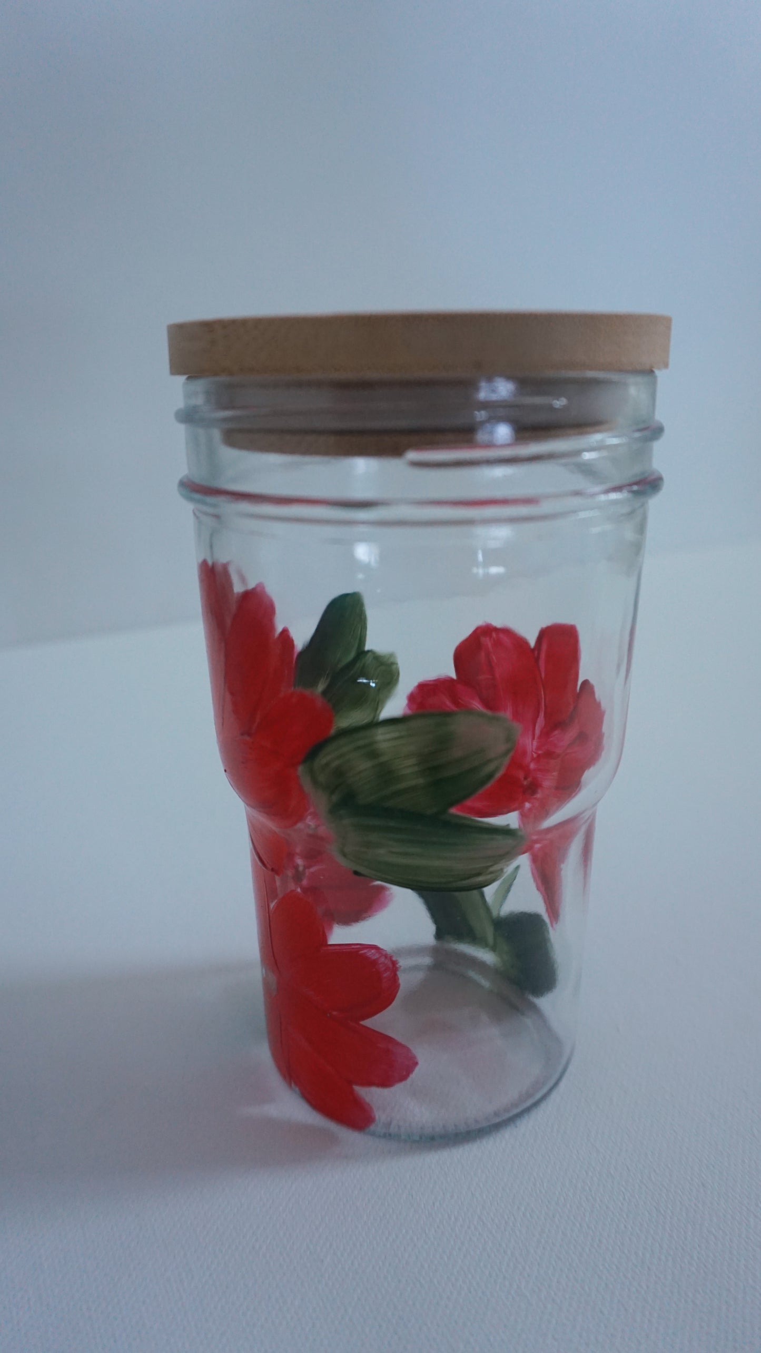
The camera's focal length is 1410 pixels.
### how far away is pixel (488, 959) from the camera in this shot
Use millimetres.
Approximately 317 millimetres.

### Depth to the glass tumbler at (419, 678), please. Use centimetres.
The depth is 29.1 centimetres.

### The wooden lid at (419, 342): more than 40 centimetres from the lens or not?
No.

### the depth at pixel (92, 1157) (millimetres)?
About 279 millimetres from the camera.

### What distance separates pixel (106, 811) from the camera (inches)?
Roughly 16.0 inches.

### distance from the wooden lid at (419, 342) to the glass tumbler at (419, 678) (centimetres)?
It comes to 8.6 centimetres.

